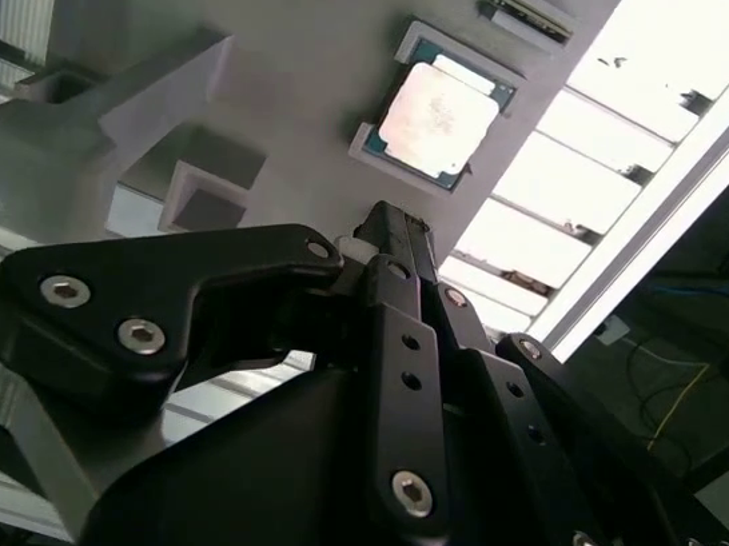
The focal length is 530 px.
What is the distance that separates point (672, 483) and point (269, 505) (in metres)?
0.071

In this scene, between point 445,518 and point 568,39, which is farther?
point 568,39

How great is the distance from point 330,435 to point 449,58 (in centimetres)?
18.8

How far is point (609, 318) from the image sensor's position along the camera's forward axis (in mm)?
1298

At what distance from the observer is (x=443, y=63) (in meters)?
0.221

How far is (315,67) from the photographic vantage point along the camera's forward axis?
236 millimetres

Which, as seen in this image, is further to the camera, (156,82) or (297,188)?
(297,188)

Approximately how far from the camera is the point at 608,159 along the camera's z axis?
10.34 inches

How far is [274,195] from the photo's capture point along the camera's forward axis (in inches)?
10.68

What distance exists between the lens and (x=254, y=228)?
10.8cm

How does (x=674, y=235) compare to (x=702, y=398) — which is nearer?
(x=674, y=235)

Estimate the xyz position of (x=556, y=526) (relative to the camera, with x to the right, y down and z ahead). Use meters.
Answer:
(0.024, 0.032, 0.067)

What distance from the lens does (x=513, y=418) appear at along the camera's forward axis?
8.5 cm

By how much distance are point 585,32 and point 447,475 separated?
8.56 inches

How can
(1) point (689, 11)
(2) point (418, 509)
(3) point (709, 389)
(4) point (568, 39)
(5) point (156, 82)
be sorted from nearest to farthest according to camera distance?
(2) point (418, 509) < (5) point (156, 82) < (4) point (568, 39) < (1) point (689, 11) < (3) point (709, 389)

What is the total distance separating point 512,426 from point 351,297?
42 mm

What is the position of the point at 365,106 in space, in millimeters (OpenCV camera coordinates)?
(0, -78, 245)

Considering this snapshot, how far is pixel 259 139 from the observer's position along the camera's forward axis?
255 millimetres

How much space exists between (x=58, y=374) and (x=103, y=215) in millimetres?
79

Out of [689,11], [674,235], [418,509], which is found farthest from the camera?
[674,235]

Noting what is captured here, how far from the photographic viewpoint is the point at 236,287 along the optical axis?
0.093 m

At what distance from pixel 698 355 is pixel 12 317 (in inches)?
62.35

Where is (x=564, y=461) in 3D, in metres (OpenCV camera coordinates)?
(0.031, 0.029, 0.082)
